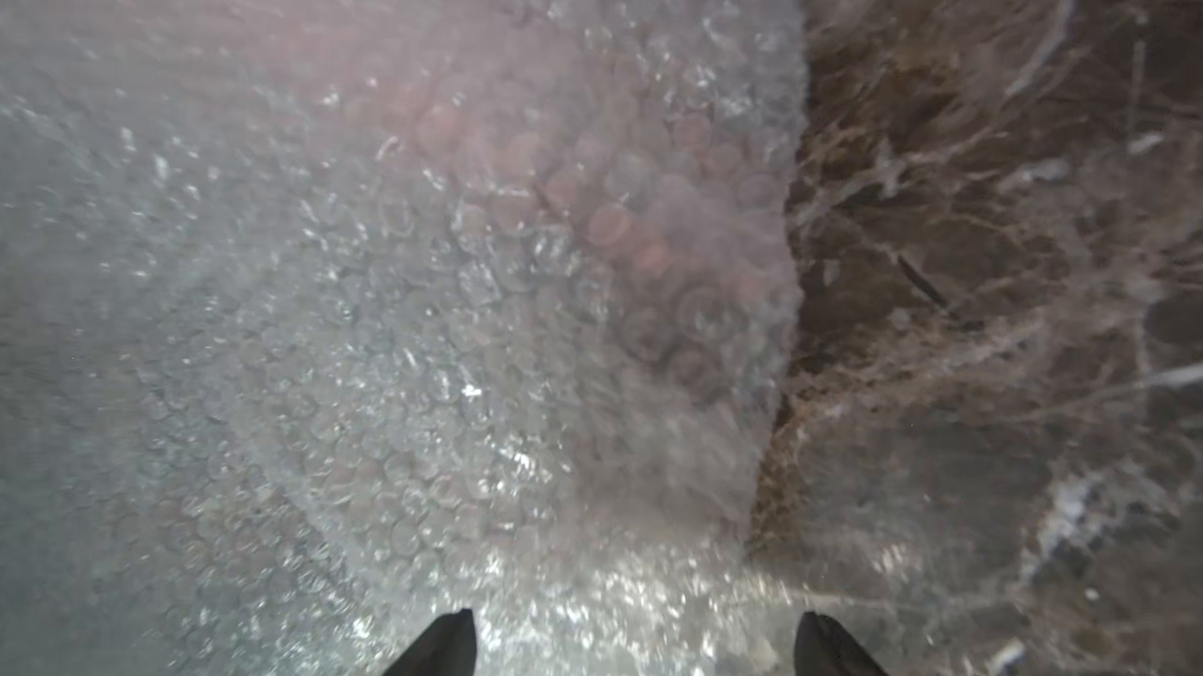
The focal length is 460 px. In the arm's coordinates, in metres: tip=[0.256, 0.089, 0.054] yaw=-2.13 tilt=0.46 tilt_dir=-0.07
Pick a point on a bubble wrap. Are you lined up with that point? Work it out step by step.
Bubble wrap: pixel (390, 291)
Where the gripper would land: (665, 549)
Error right in the picture ~ -0.086 m
Error up in the picture ~ 0.070 m
Picture right, in the arm's axes = (cos(yaw), sin(yaw)) = (cos(-2.13), sin(-2.13)) = (-0.531, -0.848)
Picture up, in the arm's axes = (-sin(yaw), cos(yaw)) = (0.848, -0.531)
Move = error right * picture right + error up * picture up = -0.086 * (-0.531, -0.848) + 0.070 * (0.848, -0.531) = (0.105, 0.036) m
Target = tip + move = (0.256, 0.089) + (0.105, 0.036) = (0.361, 0.125) m
Distance to move = sqrt(0.105**2 + 0.036**2) = 0.111 m
Lined up (within 0.02 m)? 0.111 >= 0.02, so no
